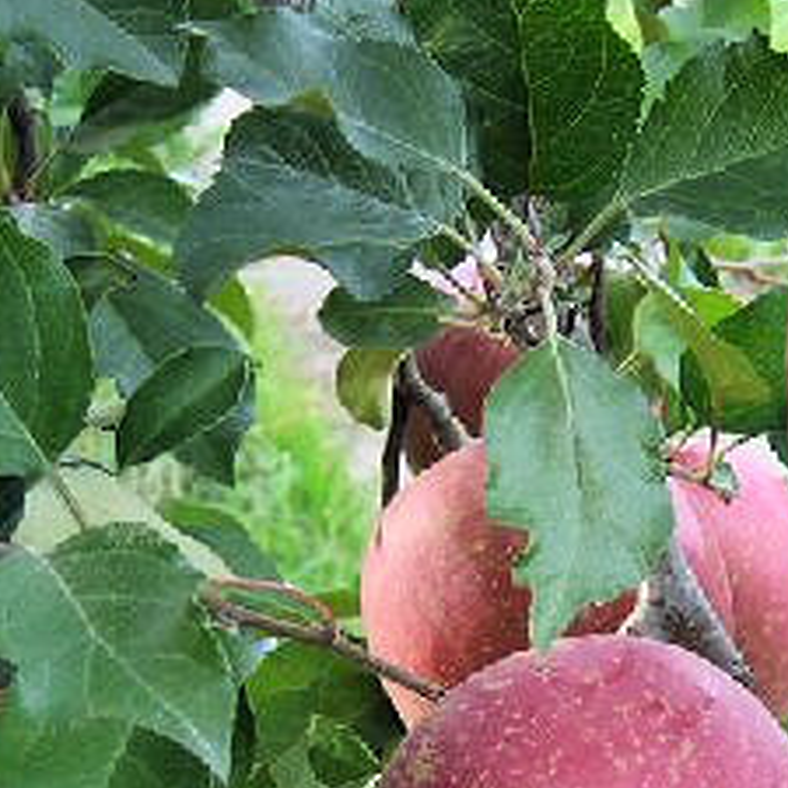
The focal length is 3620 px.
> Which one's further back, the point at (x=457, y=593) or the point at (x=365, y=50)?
Looks like the point at (x=457, y=593).
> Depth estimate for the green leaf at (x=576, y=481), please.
Looks like 24 in.
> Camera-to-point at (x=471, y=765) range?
26 in.
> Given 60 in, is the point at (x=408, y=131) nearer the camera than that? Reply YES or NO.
YES
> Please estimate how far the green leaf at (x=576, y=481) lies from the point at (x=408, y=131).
I get 3 in.
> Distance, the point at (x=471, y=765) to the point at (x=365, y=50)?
It comes to 5 in.
